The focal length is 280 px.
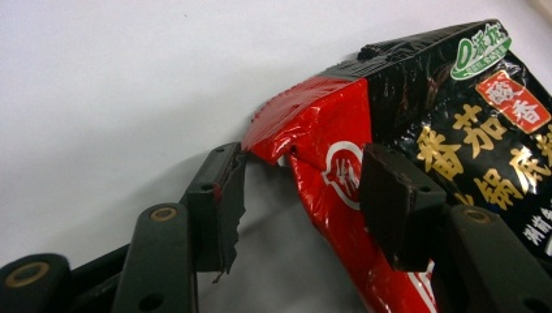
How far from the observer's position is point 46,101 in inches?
4.38

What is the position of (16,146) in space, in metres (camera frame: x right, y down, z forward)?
(-0.096, -0.004, 0.103)

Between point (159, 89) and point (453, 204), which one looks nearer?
point (453, 204)

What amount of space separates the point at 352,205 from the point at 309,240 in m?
0.031

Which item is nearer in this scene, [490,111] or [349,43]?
[490,111]

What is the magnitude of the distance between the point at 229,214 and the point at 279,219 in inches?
1.51

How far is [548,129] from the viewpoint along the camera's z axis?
4.49 inches

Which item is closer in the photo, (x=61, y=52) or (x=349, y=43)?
(x=61, y=52)

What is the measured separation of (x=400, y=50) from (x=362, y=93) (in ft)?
0.113

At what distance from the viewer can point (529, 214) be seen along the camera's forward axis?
99 millimetres

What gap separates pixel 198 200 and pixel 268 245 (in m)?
0.049

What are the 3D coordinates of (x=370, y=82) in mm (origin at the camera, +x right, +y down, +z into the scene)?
(32, -25, 95)

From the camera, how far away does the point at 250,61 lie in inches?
5.43

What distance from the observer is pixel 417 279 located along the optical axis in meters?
0.086

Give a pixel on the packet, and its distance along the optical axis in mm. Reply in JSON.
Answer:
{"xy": [456, 131], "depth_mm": 112}

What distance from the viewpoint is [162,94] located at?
12.3 cm

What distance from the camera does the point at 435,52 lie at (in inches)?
4.24

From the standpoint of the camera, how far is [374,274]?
0.086 m
